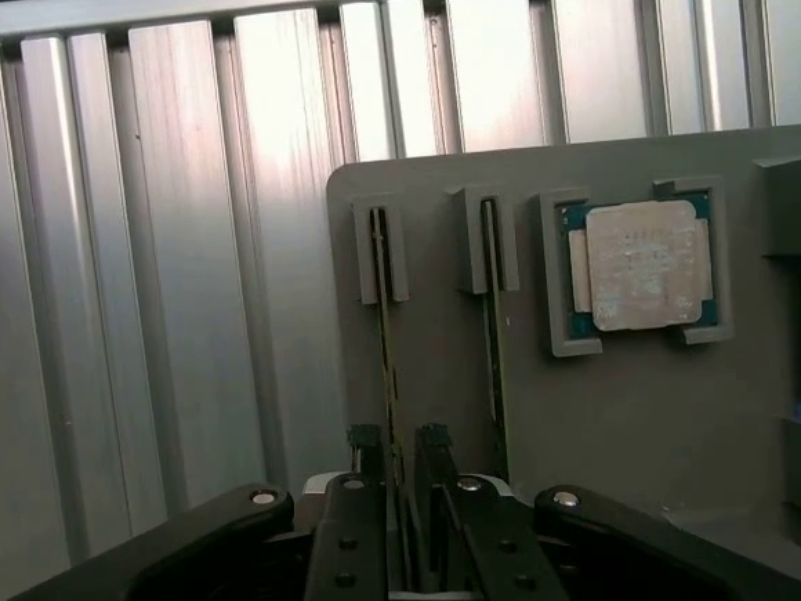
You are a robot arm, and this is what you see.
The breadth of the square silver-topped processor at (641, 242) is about 1.5 inches.
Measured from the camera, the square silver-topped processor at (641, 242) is 7.3 inches away.
